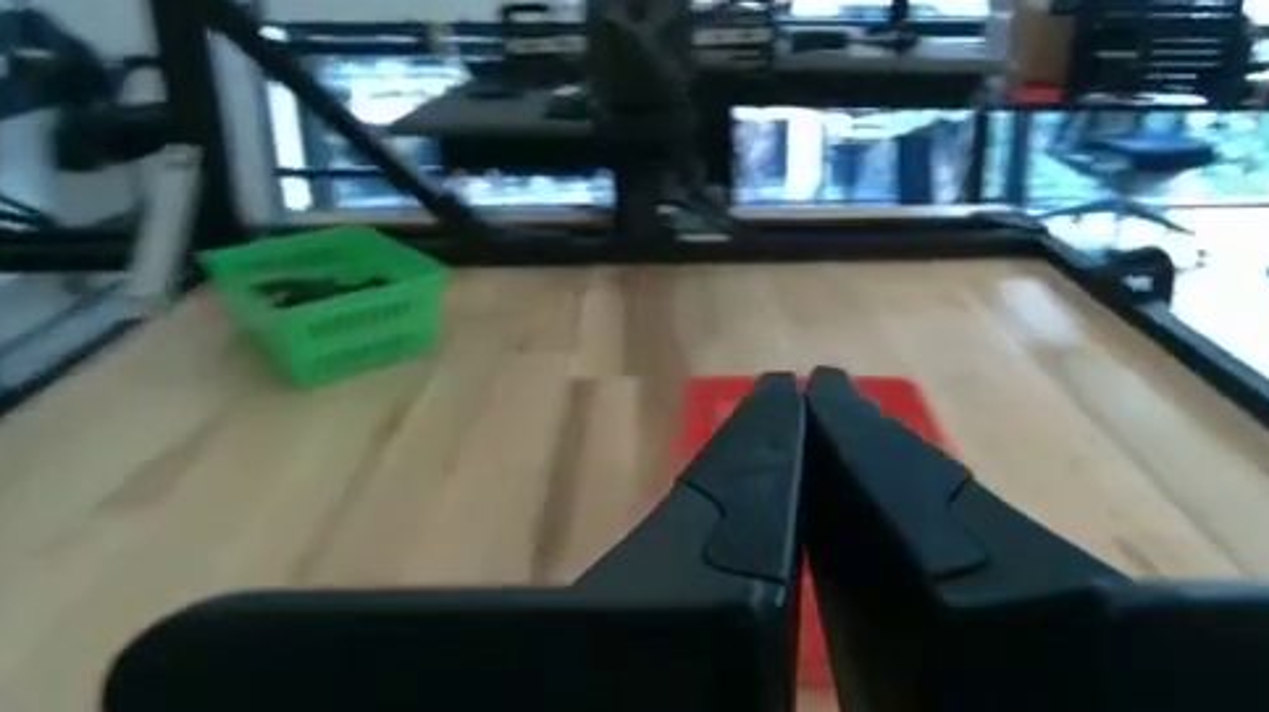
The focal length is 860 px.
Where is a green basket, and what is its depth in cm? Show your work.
Position in the image: (334, 337)
Edge pixels: (240, 323), (446, 279)
Size in pixels = √((446 − 240)² + (323 − 279)²) = 211 px
Actual size ≈ 13.3 cm
Distance = focal length × actual size / size in pixels = 860 × 13.3 / 211 = 54.2 cm
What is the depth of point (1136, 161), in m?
3.573
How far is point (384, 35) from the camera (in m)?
3.230
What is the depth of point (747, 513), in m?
0.067
